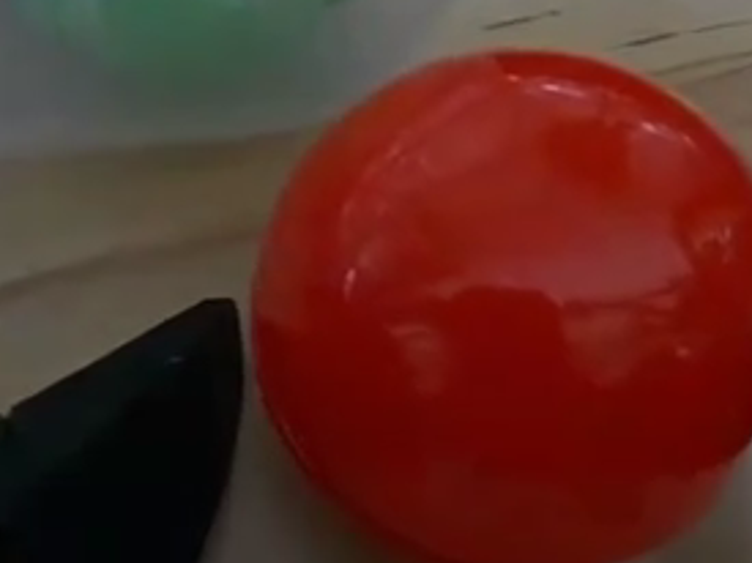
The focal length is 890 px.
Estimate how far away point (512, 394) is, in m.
0.08
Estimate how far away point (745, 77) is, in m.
0.14
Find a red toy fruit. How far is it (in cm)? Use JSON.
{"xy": [507, 312], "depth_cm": 8.1}
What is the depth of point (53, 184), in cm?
11.8
